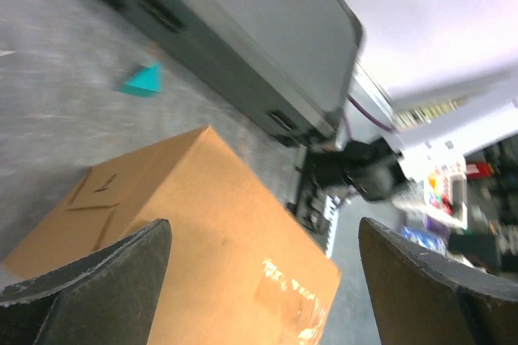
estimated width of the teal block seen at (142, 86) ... 33 mm
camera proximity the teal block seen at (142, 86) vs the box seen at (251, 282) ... The box
